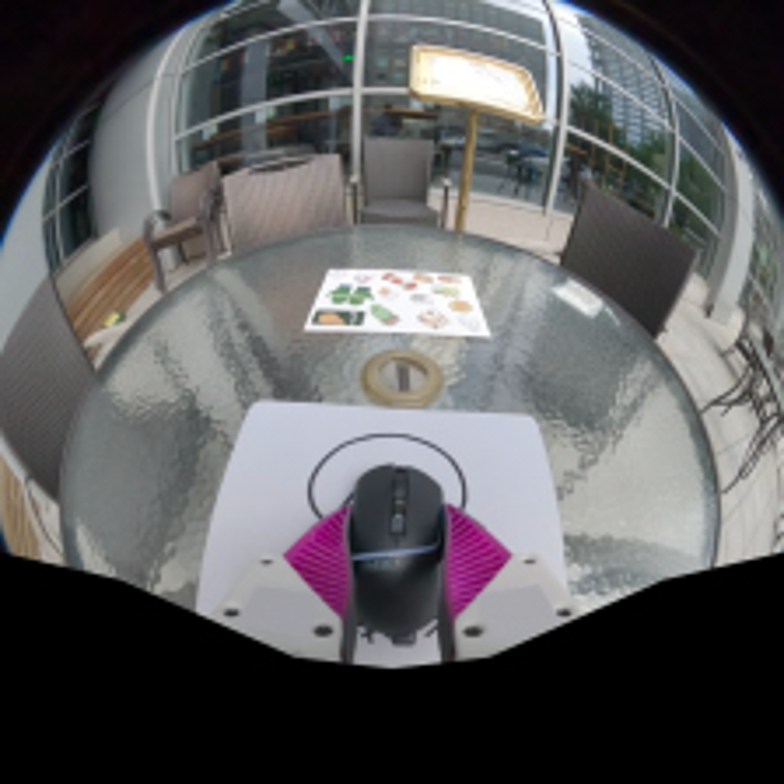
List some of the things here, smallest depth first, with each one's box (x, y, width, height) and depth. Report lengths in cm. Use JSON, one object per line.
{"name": "white mat", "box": [196, 402, 371, 214], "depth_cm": 20.1}
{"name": "sticker sheet", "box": [304, 270, 186, 70], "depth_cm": 38.7}
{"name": "brown wicker chair", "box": [224, 154, 122, 102], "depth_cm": 96.1}
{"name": "brown wicker chair", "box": [354, 136, 98, 92], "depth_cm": 182.2}
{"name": "brown wicker chair", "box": [144, 161, 76, 133], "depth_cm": 186.6}

